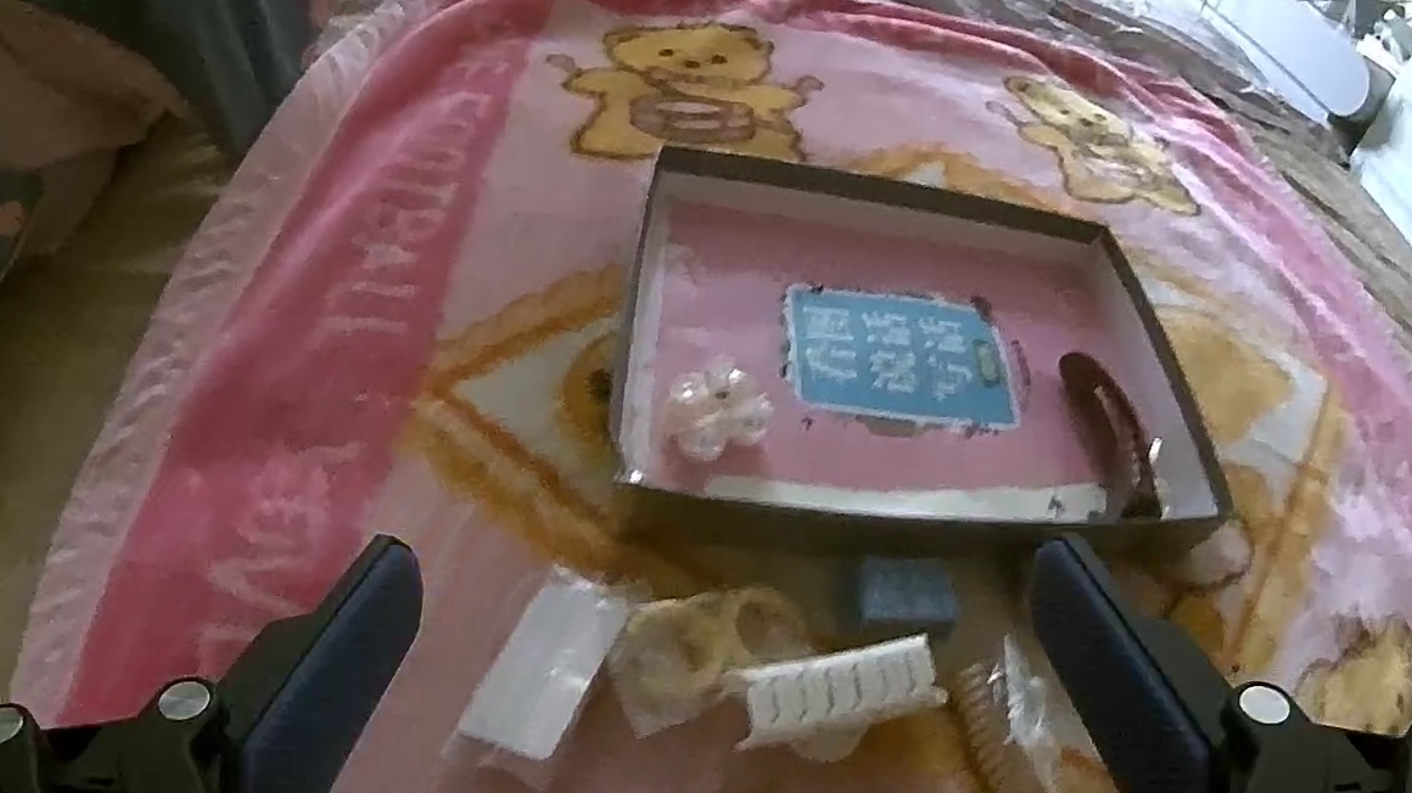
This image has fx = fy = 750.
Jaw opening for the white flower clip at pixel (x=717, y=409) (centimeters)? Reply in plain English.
About 4.5 cm.
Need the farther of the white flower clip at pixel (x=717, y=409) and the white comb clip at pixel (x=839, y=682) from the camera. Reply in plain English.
The white flower clip sits farther back.
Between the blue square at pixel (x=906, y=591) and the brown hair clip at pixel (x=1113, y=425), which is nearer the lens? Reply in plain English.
The blue square, it seems.
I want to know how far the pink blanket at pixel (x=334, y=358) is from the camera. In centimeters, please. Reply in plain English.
Close to 33.1 cm.
